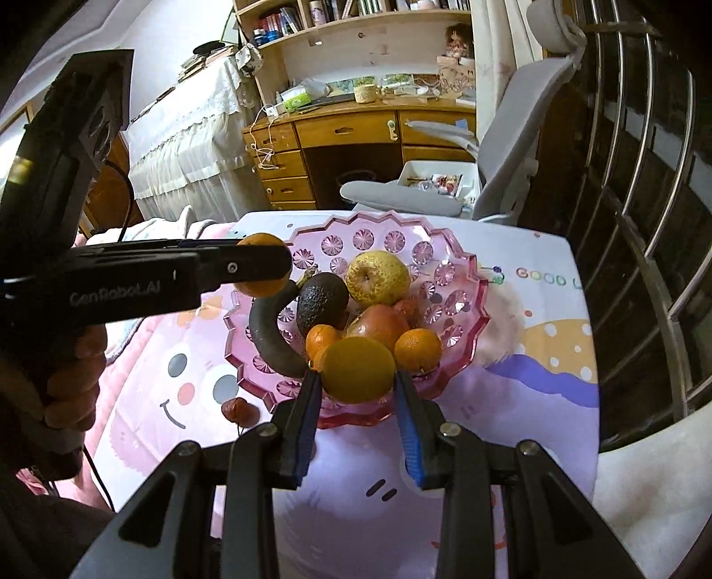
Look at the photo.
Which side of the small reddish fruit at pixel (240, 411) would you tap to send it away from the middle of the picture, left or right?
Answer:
Right.
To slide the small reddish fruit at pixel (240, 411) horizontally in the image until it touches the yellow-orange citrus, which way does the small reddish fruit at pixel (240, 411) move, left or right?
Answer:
Right.
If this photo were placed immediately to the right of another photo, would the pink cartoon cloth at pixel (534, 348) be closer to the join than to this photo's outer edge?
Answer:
No.
